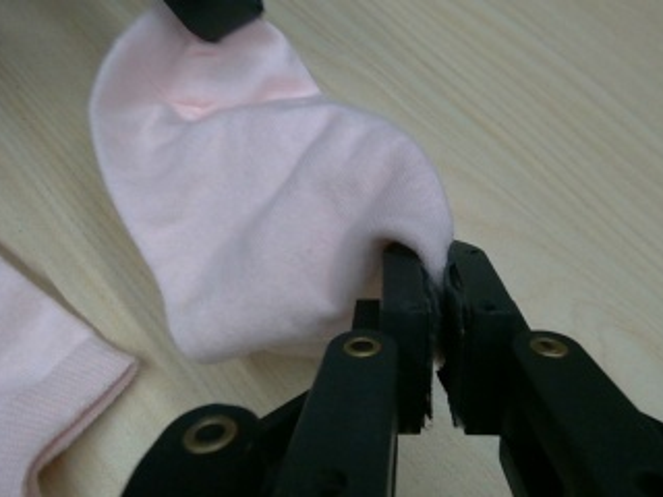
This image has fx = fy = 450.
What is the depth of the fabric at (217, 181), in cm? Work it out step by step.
Actual span ≈ 6.7 cm
Endpoints: (125, 222), (370, 116)
Apparent span = √((370 − 125)² + (222 − 116)²) = 267 px
Depth = focal length × actual span ÷ apparent span = 450 × 6.7 ÷ 267 = 11.3 cm
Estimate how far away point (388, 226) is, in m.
0.095
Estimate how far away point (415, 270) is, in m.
0.087
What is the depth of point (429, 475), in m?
0.141
